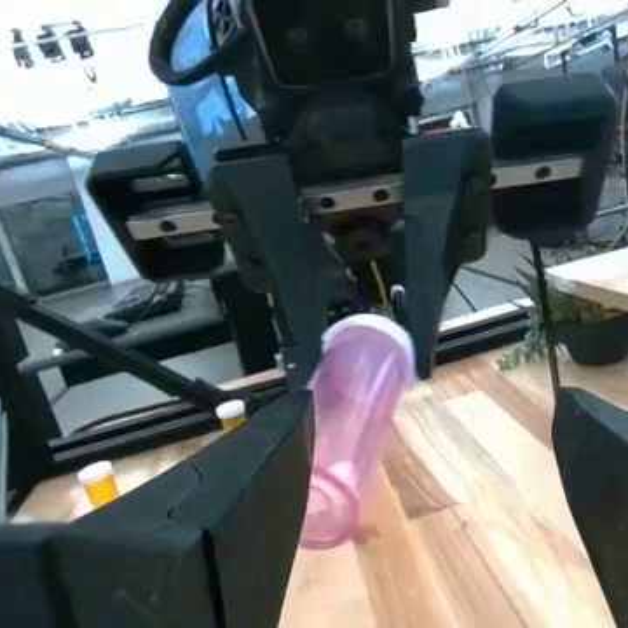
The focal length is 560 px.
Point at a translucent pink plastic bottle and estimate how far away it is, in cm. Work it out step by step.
Position in the image: (363, 377)
Opposite edges: (317, 548), (380, 316)
Span in pixels = sqrt((380 - 317)^2 + (548 - 316)^2) = 240 px
Actual span: about 6.2 cm
Depth = focal length * actual span / span in pixels = 560 * 6.2 / 240 = 14.5 cm
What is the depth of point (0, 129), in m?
4.038
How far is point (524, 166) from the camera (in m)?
0.206
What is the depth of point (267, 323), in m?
1.084
